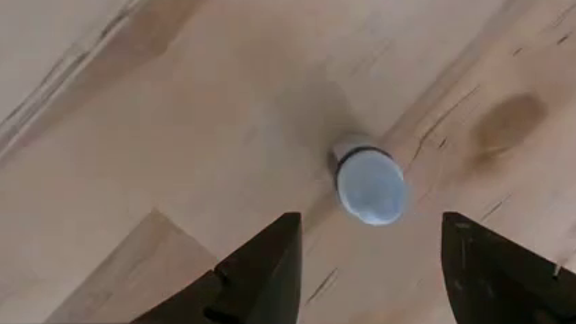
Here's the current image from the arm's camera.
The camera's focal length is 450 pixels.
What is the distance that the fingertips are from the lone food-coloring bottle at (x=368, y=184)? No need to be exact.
That's about 13 millimetres.
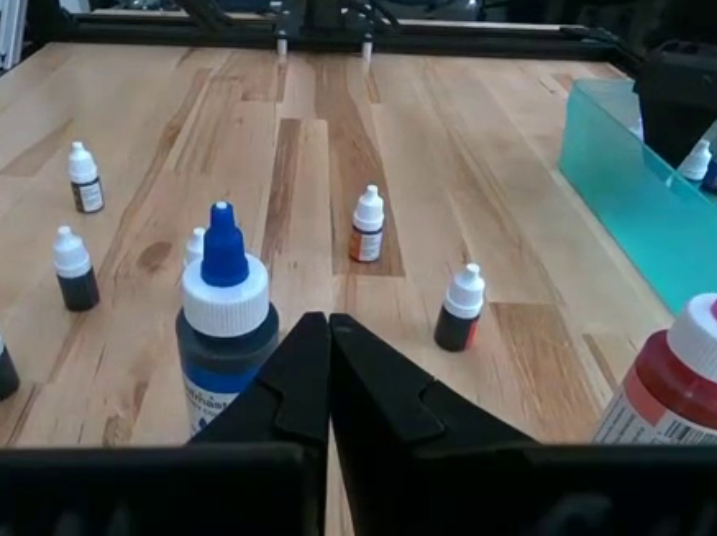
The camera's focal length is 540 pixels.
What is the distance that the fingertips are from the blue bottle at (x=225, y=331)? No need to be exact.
That's about 63 millimetres.
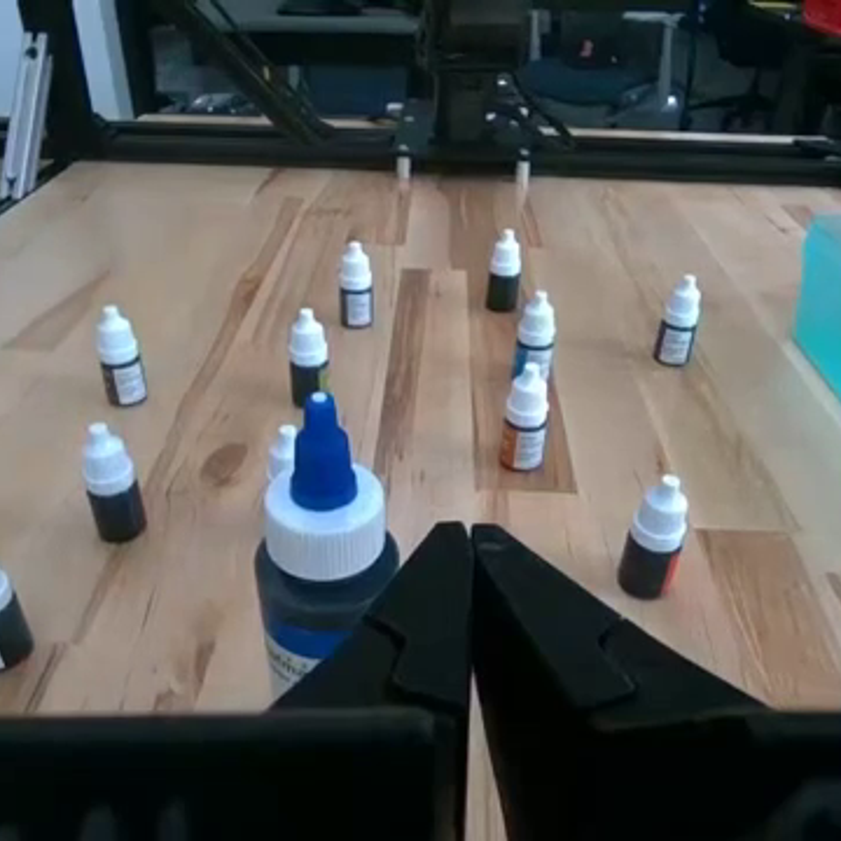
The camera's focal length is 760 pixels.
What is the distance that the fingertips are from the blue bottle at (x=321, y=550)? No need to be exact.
That's about 64 millimetres.
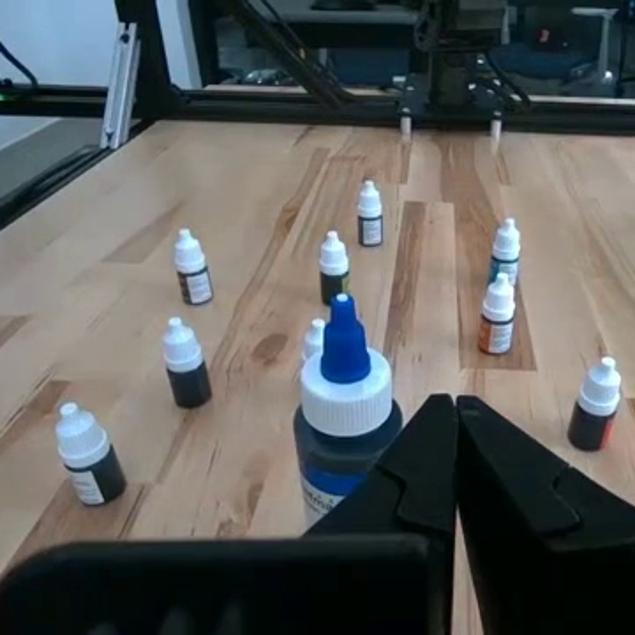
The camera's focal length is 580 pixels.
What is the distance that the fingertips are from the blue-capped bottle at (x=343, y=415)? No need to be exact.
That's about 64 millimetres.
